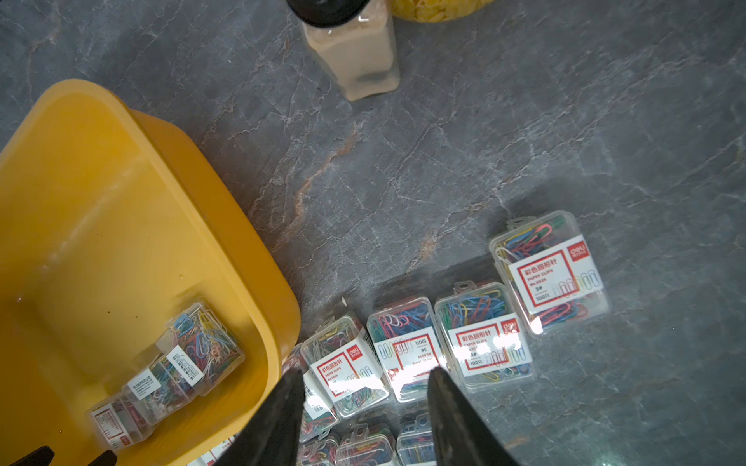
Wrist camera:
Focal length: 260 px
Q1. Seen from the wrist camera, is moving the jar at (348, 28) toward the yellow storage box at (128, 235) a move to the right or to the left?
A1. Left.

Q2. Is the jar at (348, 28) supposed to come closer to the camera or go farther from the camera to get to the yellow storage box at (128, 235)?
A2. Farther.

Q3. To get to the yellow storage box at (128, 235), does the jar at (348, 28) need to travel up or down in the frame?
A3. Down.

